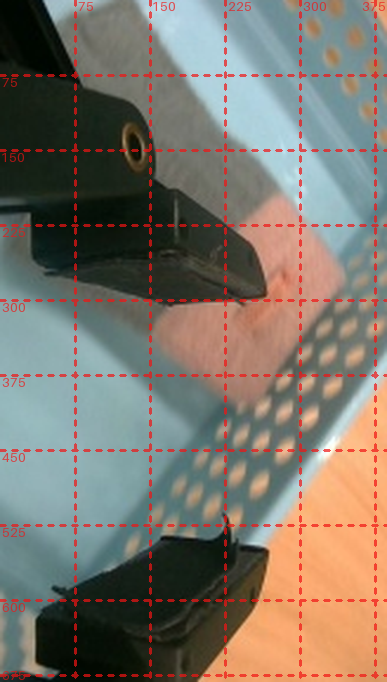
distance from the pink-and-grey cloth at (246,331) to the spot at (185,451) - 0.063 m
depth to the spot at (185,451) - 0.227 m
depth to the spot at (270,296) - 0.208 m
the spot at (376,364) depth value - 0.176 m
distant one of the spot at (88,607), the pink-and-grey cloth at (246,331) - the pink-and-grey cloth at (246,331)
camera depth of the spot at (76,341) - 0.219 m
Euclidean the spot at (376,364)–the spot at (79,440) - 0.124 m
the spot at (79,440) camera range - 0.217 m
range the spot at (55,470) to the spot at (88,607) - 0.138 m
